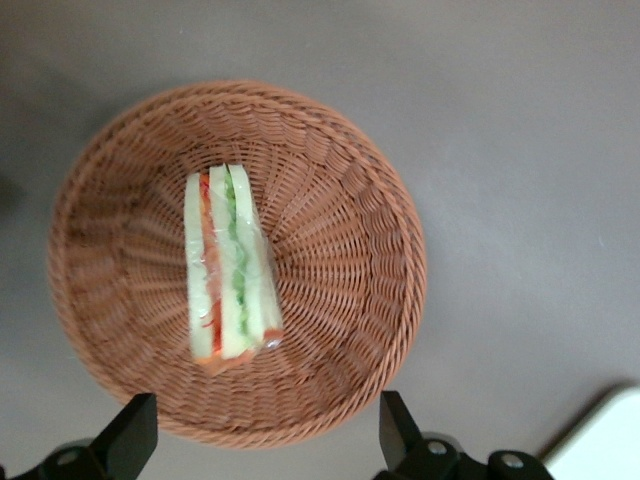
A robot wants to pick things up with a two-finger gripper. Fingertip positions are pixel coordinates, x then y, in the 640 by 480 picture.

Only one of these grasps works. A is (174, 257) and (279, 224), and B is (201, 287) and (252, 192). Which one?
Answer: A

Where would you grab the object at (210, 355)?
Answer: [[179, 282], [286, 263]]

